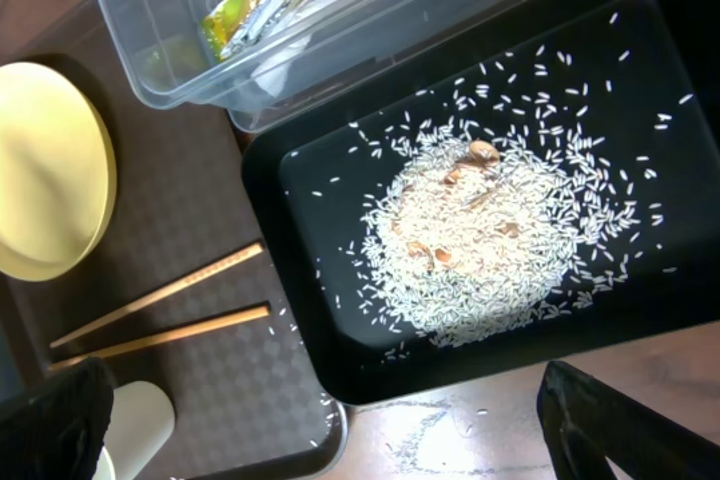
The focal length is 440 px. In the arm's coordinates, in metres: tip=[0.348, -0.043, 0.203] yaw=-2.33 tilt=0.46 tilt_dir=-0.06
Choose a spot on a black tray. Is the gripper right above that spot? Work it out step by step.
Black tray: at (687, 42)
Where the gripper would land: (414, 266)
Error right in the image ≈ 0.143 m
Error up in the image ≈ 0.131 m
Image right, in the arm's axes = (cos(yaw), sin(yaw)) = (cos(-2.33), sin(-2.33)) = (-0.688, -0.725)
Image up, in the arm's axes = (-sin(yaw), cos(yaw)) = (0.725, -0.688)
Move = error right × image right + error up × image up = 0.143 × (-0.688, -0.725) + 0.131 × (0.725, -0.688) = (-0.003, -0.194) m
Goal = tip + move = (0.348, -0.043) + (-0.003, -0.194) = (0.345, -0.237) m
Length of the move = √((-0.003)² + (-0.194)²) = 0.194 m
Lined up (within 0.02 m)? 0.194 ≥ 0.02, so no
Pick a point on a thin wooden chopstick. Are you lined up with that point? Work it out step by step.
Thin wooden chopstick: at (250, 252)
Where the gripper would land: (414, 266)
Error right in the image ≈ -0.123 m
Error up in the image ≈ 0.005 m
Image right, in the arm's axes = (cos(yaw), sin(yaw)) = (cos(-2.33), sin(-2.33)) = (-0.688, -0.725)
Image up, in the arm's axes = (-sin(yaw), cos(yaw)) = (0.725, -0.688)
Move = error right × image right + error up × image up = -0.123 × (-0.688, -0.725) + 0.005 × (0.725, -0.688) = (0.088, 0.086) m
Goal = tip + move = (0.348, -0.043) + (0.088, 0.086) = (0.436, 0.043) m
Length of the move = √(0.088² + 0.086²) = 0.123 m
Lined up (within 0.02 m)? 0.123 ≥ 0.02, so no
